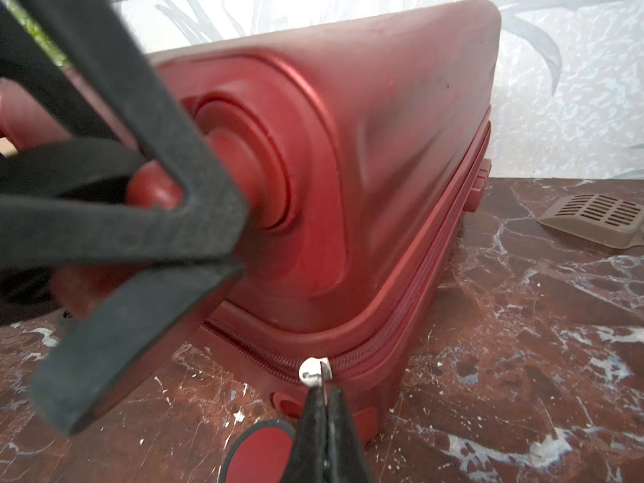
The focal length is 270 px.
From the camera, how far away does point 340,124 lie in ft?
0.264

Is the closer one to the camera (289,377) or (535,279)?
(289,377)

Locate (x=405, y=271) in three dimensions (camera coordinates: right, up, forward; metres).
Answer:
(0.045, -0.015, 0.147)

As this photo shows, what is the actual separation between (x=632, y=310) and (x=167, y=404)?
460 millimetres

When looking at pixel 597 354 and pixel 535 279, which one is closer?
pixel 597 354

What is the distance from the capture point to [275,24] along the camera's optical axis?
1.718 ft

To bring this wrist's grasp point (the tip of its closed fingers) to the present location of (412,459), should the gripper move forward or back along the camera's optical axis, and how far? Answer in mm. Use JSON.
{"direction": "forward", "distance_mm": 102}

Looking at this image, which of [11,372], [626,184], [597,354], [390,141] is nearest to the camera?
[390,141]

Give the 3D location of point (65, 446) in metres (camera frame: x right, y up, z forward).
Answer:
(-0.221, -0.164, 0.233)

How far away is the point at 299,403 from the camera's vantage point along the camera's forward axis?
0.145m

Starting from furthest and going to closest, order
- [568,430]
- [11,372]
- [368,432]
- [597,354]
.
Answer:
[11,372]
[597,354]
[568,430]
[368,432]

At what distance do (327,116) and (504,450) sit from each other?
247mm

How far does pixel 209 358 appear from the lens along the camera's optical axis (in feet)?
0.929

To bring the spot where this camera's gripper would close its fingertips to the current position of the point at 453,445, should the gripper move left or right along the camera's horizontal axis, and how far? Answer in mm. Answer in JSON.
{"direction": "right", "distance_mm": 96}

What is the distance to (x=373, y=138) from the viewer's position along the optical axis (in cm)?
9.4

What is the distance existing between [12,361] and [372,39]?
0.475 metres

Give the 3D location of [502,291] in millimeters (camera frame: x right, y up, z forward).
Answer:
(205, -53, 305)

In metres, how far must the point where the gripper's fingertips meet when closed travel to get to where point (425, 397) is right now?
0.174

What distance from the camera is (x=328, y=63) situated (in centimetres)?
8.3

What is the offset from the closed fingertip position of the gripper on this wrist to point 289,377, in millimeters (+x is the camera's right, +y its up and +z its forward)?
(-18, -14, 45)

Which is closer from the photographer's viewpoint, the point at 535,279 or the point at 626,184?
the point at 535,279

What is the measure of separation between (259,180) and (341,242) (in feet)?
0.108

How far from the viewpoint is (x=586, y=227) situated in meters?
0.350

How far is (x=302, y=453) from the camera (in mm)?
65

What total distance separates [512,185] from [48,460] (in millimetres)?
676

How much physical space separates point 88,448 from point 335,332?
264 mm

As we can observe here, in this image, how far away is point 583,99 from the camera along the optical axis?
1.437 ft
